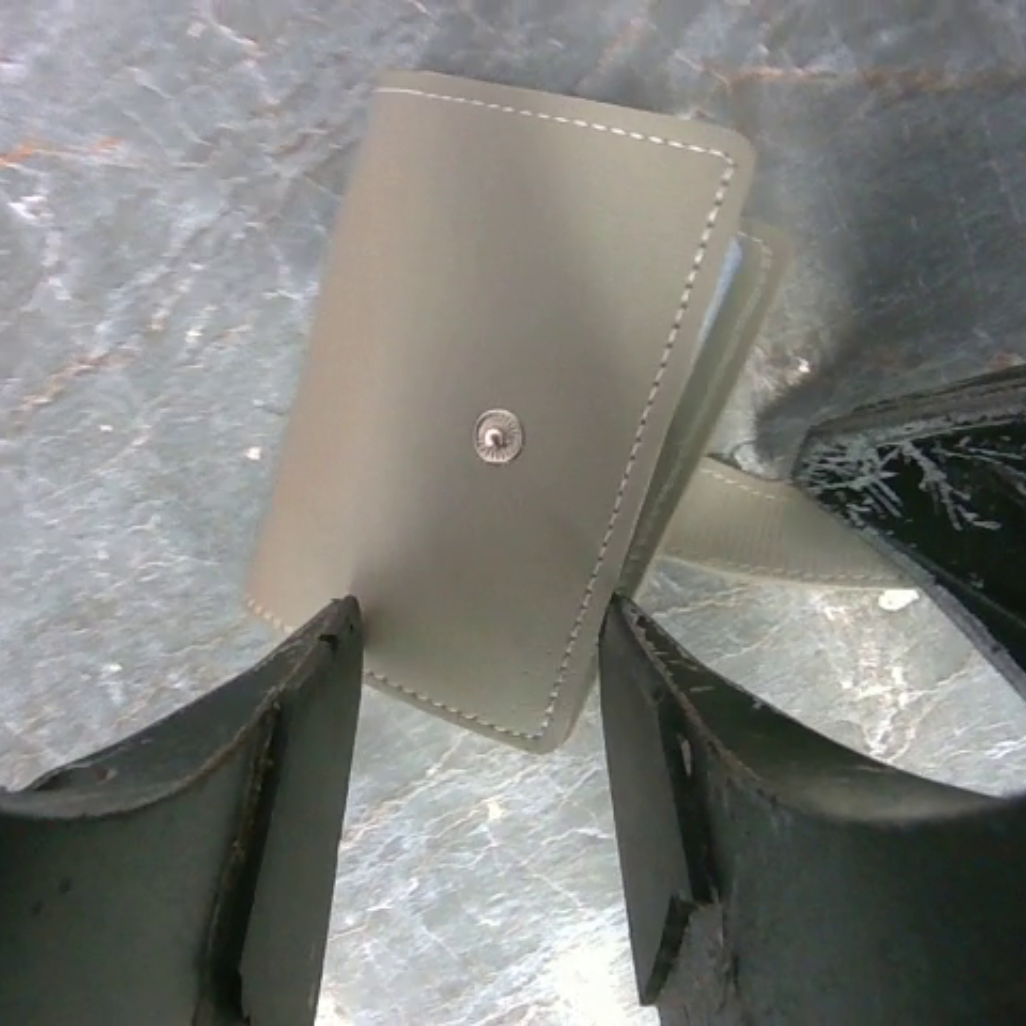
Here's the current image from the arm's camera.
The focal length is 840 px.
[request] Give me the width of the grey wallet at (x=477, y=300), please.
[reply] approx. 76 mm
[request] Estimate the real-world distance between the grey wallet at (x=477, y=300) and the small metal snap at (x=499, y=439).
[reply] approx. 23 mm
